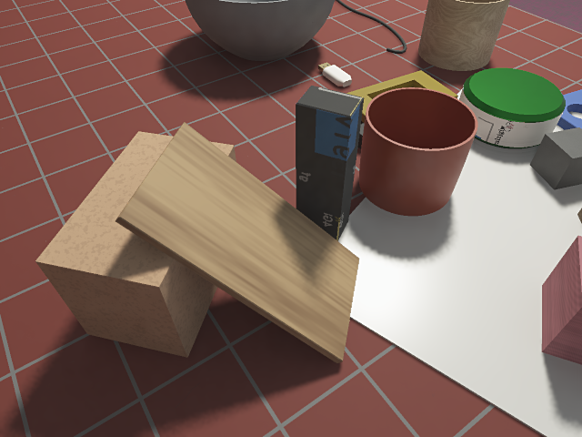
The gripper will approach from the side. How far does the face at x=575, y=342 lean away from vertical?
Roughly 0 degrees

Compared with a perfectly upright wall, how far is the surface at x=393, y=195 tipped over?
Roughly 2 degrees

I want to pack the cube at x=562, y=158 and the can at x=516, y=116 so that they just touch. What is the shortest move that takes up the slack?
Roughly 16 mm

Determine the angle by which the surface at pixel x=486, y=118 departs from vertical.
Roughly 0 degrees

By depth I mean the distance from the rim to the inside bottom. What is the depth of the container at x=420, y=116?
Roughly 60 mm

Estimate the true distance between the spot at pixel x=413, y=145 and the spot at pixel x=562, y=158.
Roughly 111 mm

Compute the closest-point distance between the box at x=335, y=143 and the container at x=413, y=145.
Roughly 26 mm

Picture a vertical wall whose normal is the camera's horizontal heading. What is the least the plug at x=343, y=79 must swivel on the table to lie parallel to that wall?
Roughly 57 degrees

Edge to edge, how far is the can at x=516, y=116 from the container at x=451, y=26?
Roughly 58 mm

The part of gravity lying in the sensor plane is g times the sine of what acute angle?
Roughly 43 degrees

